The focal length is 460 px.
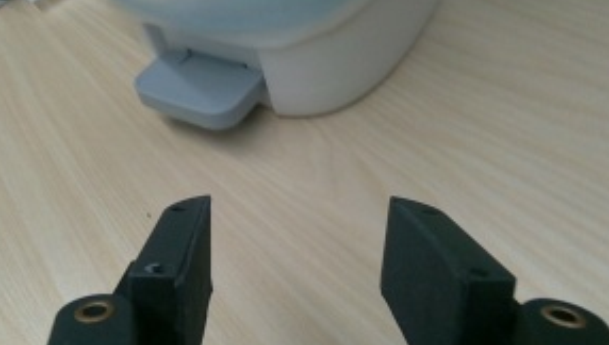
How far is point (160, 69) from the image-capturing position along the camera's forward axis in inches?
9.70

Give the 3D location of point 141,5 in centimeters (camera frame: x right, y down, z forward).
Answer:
(-7.3, -7.4, 20.3)

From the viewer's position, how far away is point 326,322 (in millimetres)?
183

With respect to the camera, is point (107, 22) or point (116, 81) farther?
point (107, 22)

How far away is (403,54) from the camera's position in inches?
10.49

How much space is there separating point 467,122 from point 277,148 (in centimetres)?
9.5

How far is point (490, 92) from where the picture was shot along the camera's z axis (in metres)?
0.25

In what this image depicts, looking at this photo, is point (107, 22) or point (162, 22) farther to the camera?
point (107, 22)

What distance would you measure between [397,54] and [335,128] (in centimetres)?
5.4

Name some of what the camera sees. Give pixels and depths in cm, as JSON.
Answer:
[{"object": "pedal", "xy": [201, 92], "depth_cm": 23.0}, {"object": "bin", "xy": [314, 7], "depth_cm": 19.0}]

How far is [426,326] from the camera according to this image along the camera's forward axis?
0.09 meters

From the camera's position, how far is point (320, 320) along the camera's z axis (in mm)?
184

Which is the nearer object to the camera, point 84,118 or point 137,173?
point 137,173

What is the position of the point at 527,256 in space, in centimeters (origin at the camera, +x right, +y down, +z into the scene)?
(8.8, 3.4, 19.3)

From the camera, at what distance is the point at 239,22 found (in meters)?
0.20

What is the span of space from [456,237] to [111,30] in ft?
1.05

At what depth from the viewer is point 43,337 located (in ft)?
0.62

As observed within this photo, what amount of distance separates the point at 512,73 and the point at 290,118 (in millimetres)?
118
